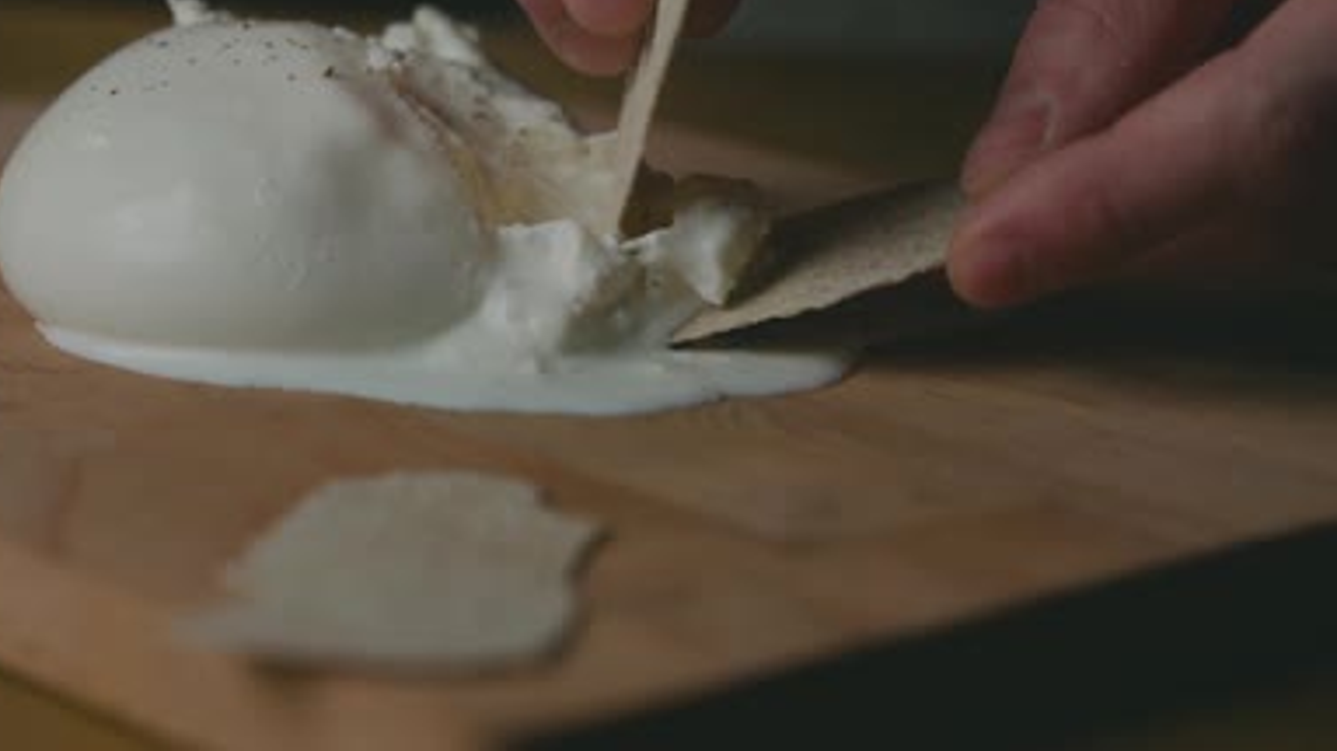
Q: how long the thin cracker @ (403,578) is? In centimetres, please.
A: about 5.3 cm
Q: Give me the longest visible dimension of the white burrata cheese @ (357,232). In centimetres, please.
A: about 12.9 cm
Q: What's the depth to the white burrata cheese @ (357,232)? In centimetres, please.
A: about 55.3 cm
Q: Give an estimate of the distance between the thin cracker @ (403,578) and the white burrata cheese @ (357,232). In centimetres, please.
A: about 10.7 cm
